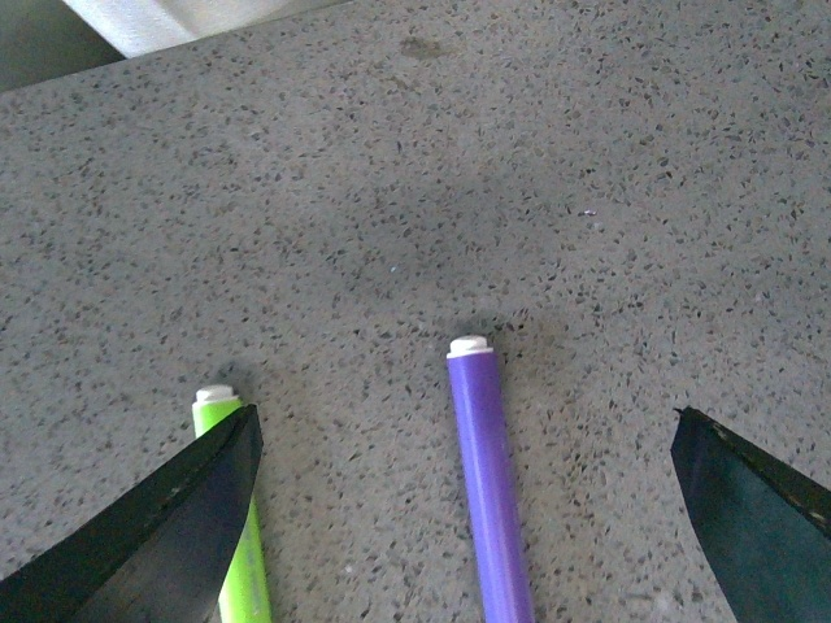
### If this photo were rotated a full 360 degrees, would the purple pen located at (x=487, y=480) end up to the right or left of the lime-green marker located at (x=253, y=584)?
Right.

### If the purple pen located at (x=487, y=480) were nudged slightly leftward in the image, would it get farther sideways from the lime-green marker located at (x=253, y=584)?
No.

